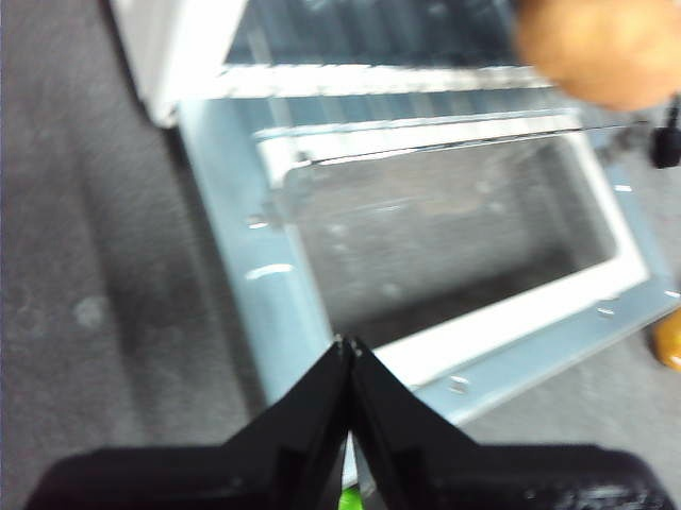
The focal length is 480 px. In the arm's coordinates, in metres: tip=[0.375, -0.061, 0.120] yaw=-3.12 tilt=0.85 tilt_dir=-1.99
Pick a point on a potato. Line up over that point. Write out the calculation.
Potato: at (607, 47)
Spot straight below the gripper: (244, 408)
Offset right in the image ≈ 0.127 m
Offset up in the image ≈ 0.154 m
Image right, in the arm's axes = (cos(yaw), sin(yaw)) = (cos(-3.12), sin(-3.12)) = (-1.000, -0.022)
Image up, in the arm's axes = (-sin(yaw), cos(yaw)) = (0.022, -1.000)
Move = offset right * image right + offset up * image up = 0.127 * (-1.000, -0.022) + 0.154 * (0.022, -1.000) = (-0.124, -0.157) m
Target = tip + move = (0.375, -0.061) + (-0.124, -0.157) = (0.251, -0.218) m
Distance to move = sqrt((-0.124)^2 + (-0.157)^2) = 0.200 m
Lined up before moving (within 0.02 m)? 0.200 >= 0.02, so no
